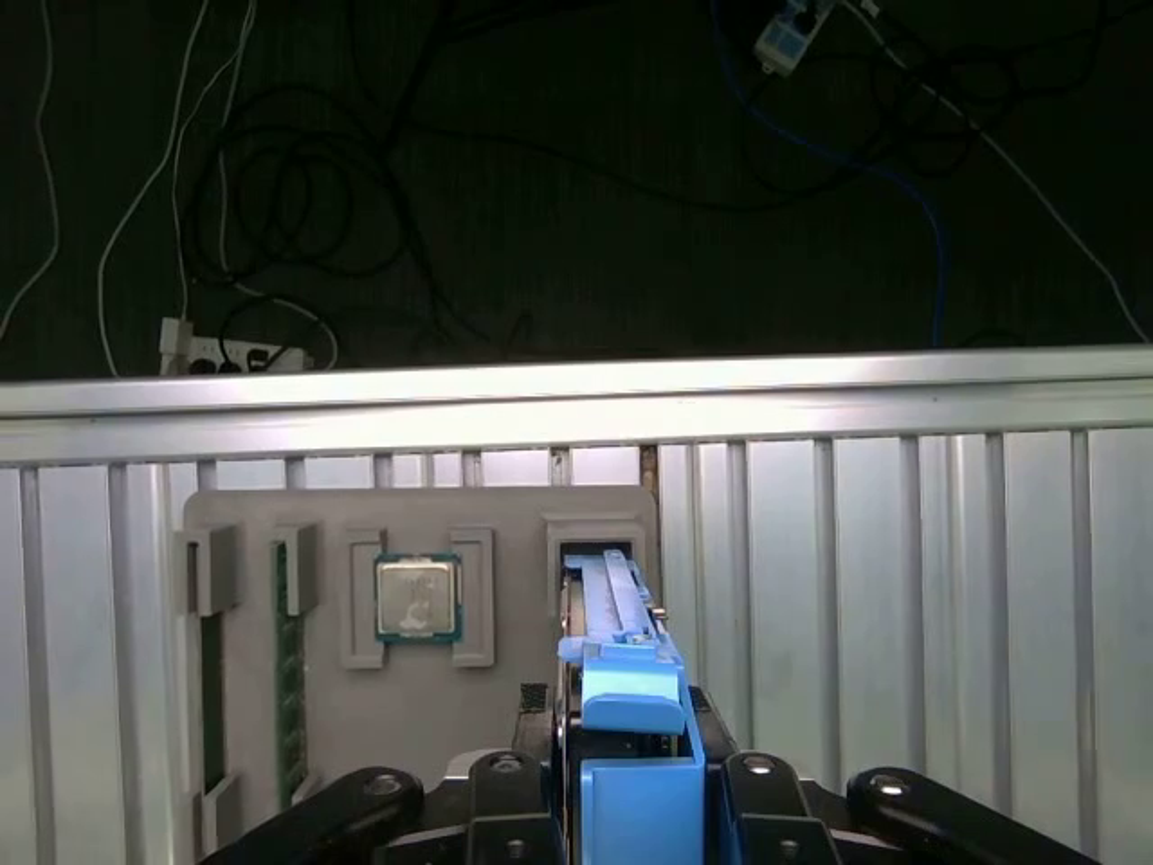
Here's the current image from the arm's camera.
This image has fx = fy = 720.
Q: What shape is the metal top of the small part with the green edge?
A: It is roughly square with small tabs at its edges.
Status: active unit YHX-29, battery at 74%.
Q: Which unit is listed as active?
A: Unit YHX-29
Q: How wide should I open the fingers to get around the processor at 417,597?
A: 0.035 meters
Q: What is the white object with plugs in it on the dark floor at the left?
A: It is a power strip.
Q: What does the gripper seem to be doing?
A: It seems to be putting a blue-framed part into a slot in the grey holder, or taking it out.
